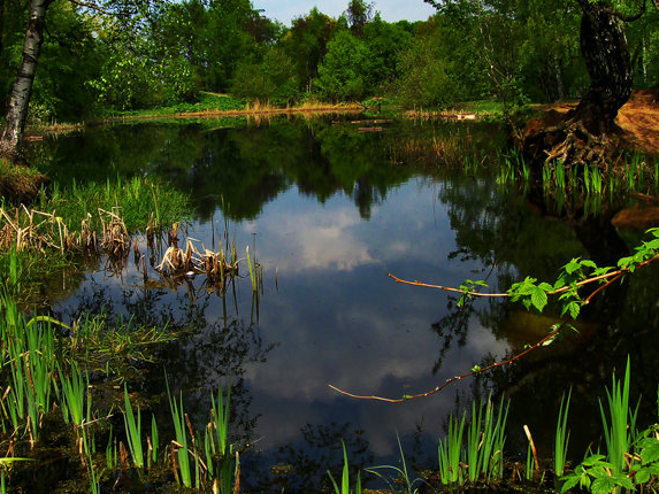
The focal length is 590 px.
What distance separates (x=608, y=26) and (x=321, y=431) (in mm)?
12507

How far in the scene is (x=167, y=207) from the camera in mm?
13366

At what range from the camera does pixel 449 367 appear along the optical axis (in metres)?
6.37

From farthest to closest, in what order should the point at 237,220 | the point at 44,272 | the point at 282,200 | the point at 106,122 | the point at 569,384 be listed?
the point at 106,122 → the point at 282,200 → the point at 237,220 → the point at 44,272 → the point at 569,384

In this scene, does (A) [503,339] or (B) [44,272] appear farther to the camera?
(B) [44,272]

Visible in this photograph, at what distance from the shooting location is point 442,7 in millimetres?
16291

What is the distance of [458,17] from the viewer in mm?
17277

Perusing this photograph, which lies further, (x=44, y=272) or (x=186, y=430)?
(x=44, y=272)

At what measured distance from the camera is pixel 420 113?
48332mm

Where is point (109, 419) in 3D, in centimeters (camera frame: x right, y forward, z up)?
(-188, 508, -147)

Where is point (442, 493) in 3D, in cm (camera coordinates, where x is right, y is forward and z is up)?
(75, 417, -165)

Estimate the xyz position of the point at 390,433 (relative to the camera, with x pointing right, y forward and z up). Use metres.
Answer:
(0.50, 5.12, -1.55)

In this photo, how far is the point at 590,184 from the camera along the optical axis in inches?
568

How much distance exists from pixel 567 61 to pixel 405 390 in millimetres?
44981

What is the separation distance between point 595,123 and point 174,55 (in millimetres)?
11043

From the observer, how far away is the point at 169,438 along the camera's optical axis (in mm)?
4937

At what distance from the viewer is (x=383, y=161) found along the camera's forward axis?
23924 mm

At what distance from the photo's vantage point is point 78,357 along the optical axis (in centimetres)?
615

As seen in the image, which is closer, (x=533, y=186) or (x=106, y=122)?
(x=533, y=186)

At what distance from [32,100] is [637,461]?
39402 millimetres

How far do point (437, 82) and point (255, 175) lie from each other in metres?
25.9

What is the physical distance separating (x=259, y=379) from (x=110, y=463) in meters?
2.11

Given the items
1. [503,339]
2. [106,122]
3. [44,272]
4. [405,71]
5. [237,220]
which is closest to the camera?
[503,339]
